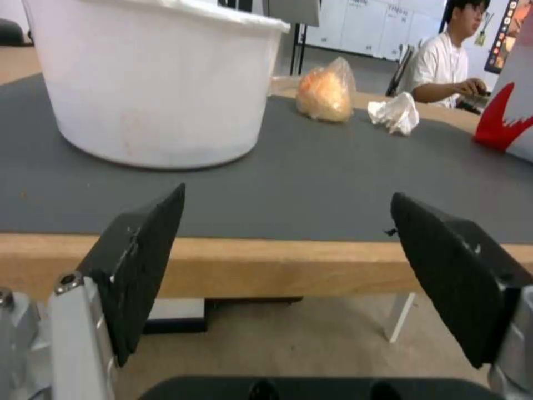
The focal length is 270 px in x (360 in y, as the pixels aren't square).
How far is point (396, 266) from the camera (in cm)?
18.9
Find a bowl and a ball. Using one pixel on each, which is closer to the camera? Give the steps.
Bowl: pixel (152, 78), depth ≈ 17.9 cm
Ball: pixel (325, 96), depth ≈ 41.8 cm
Comparison: 17.9 < 41.8
Closer to the camera: bowl
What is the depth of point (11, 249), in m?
0.136
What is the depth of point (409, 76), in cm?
205.7
